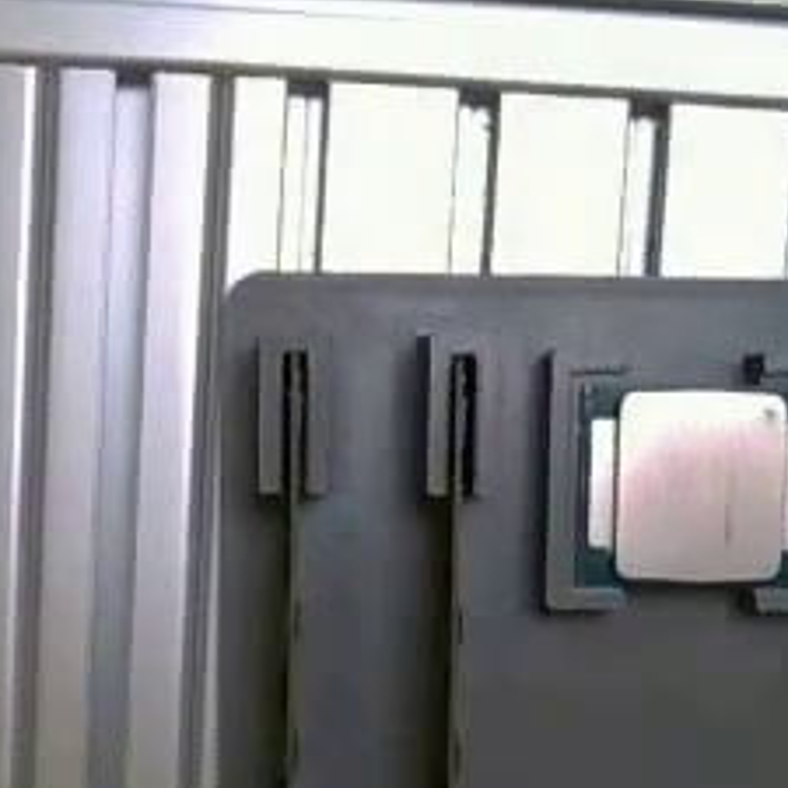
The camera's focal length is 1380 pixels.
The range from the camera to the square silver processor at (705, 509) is 30.5 centimeters.
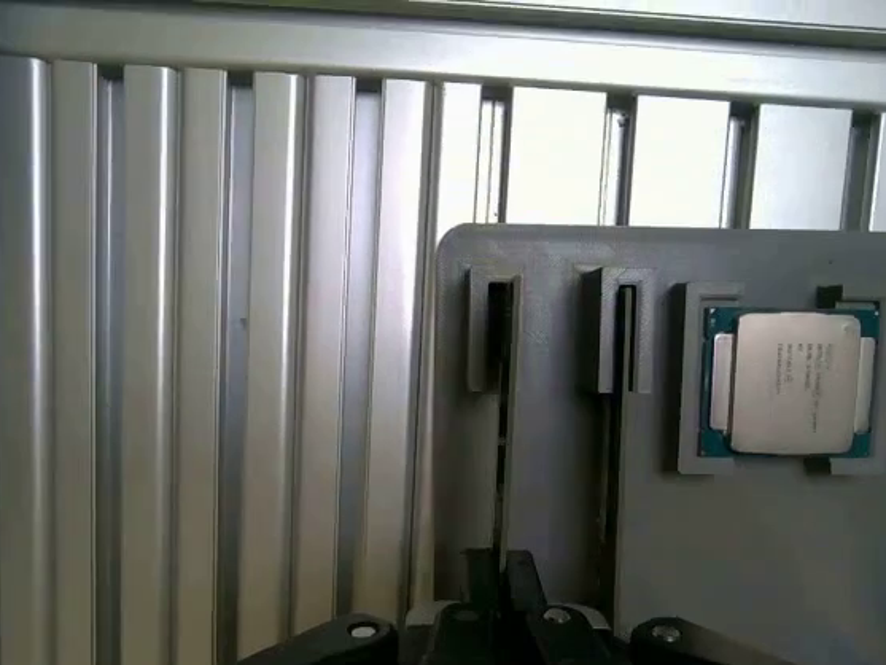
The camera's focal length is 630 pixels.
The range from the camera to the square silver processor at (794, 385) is 18.4 centimeters.
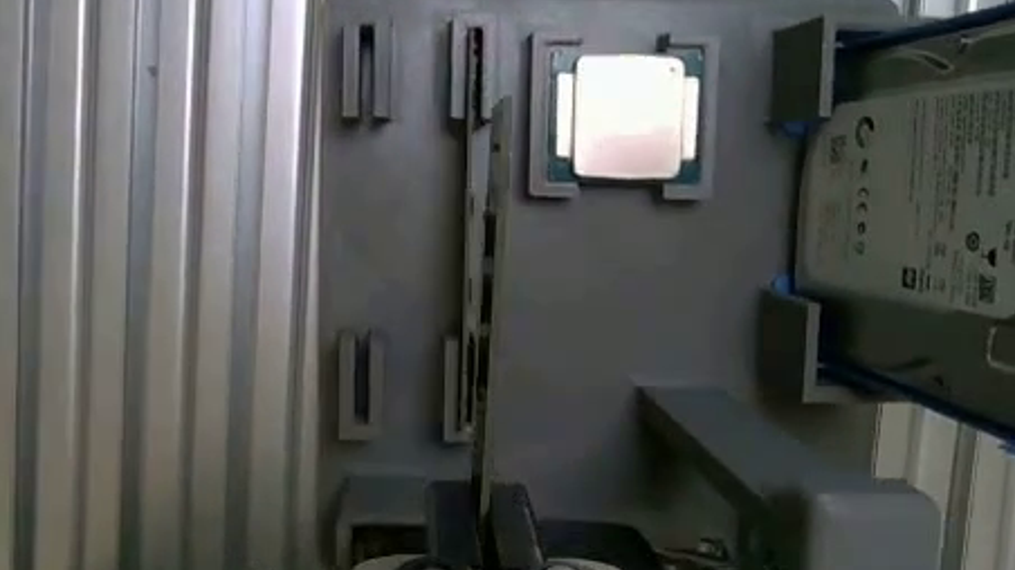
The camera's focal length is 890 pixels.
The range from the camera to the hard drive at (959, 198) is 23.0 centimeters.
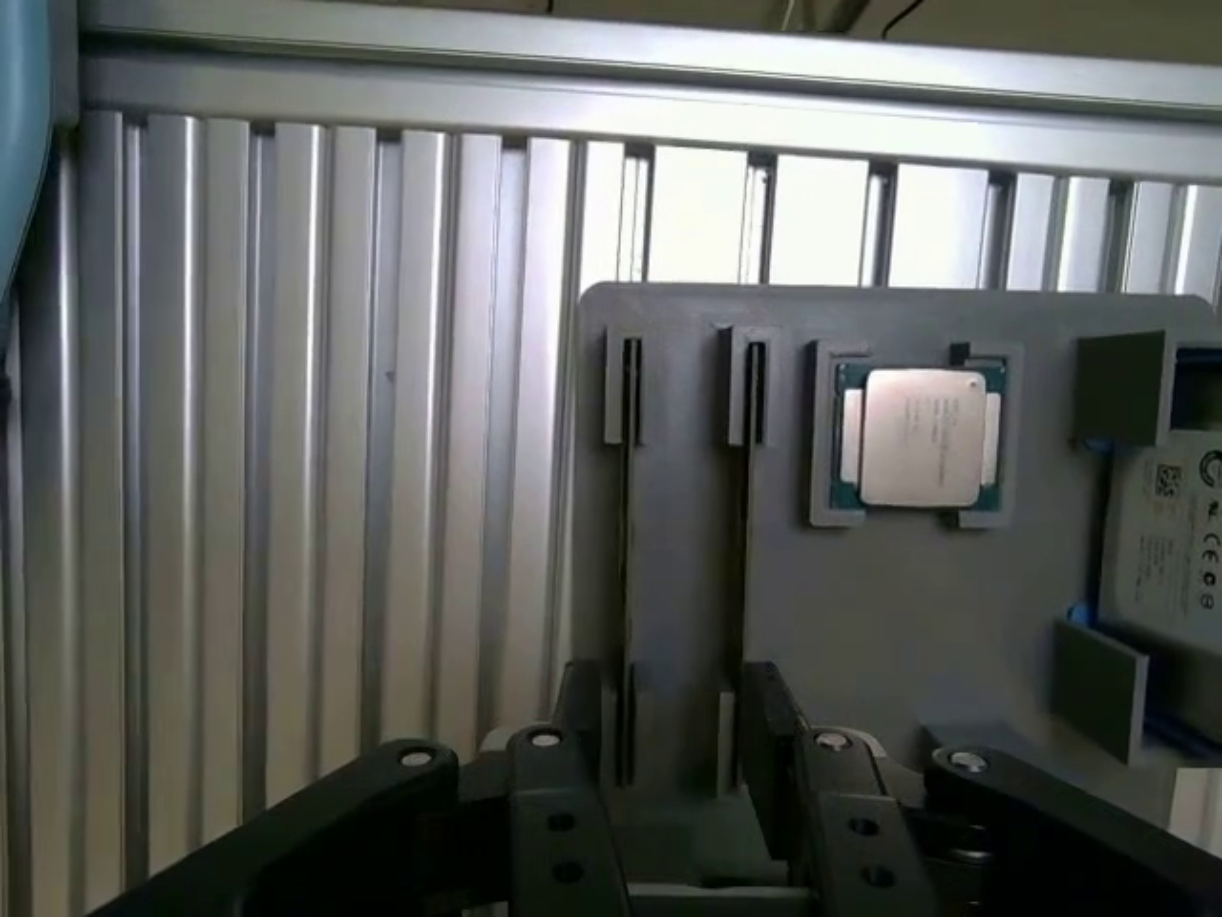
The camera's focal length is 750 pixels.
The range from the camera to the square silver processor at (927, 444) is 22.9 centimeters.
